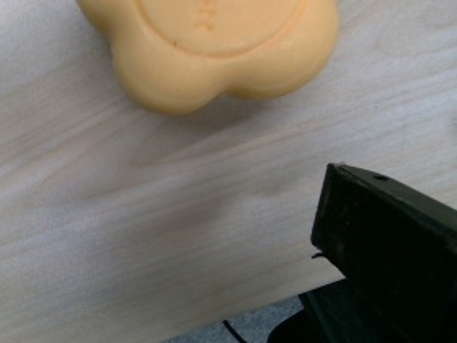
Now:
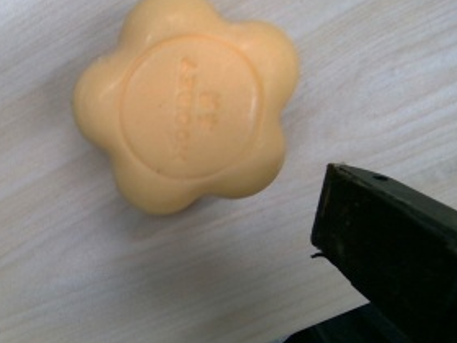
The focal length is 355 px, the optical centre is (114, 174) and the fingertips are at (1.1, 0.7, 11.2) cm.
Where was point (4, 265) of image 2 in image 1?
out of view
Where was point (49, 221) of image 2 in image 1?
[34, 137]
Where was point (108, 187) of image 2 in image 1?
[107, 98]
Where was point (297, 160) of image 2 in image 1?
[338, 78]
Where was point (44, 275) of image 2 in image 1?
[25, 204]
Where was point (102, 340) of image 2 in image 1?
[86, 287]
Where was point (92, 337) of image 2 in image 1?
[75, 283]
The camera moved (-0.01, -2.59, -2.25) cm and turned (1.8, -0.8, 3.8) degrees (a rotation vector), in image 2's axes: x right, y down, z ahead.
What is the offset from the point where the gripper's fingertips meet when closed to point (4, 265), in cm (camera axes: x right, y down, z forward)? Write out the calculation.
Same point in image 1: out of view, so can't triangulate
Depth ≈ 15.0 cm
Right of the camera = (x − centre x) × depth ÷ focal length = (4 − 114) × 15.0 ÷ 355 = -4.6 cm
Down from the camera = (y − centre y) × depth ÷ focal length = (265 − 174) × 15.0 ÷ 355 = 3.8 cm
Offset = (right, down, depth) − fingertips = (-4.6, 3.8, 15.0) − (1.1, 0.7, 11.2) = (-5.7, 3.1, 3.8) cm
Is that point where the fingertips would close? no
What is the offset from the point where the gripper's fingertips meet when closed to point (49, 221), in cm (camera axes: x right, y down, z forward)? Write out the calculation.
Same point in image 1: (34, 137)
Lens distortion: small
With the camera's turn undone = (34, 137) rotated by (-1.8, 0.8, -3.8) degrees = (37, 154)
Shift in y = 154 − 221 = -67 px
Pixels from centre = 154 − 174 = -20 px
Depth = (focal length × move down − pixels from centre × move ahead) ÷ shift = (355 × (-2.59) − (-20) × (-2.25)) ÷ (-67) = (-919.45 − 45) ÷ (-67) = -964.45 ÷ (-67) = 14.4 cm
Right of the camera = (x − centre x) × depth ÷ focal length = (49 − 114) × 14.4 ÷ 355 = -2.6 cm
Down from the camera = (y − centre y) × depth ÷ focal length = (221 − 174) × 14.4 ÷ 355 = 1.9 cm
Offset = (right, down, depth) − fingertips = (-2.6, 1.9, 14.4) − (1.1, 0.7, 11.2) = (-3.7, 1.2, 3.2) cm
Is that point where the fingertips would close? no
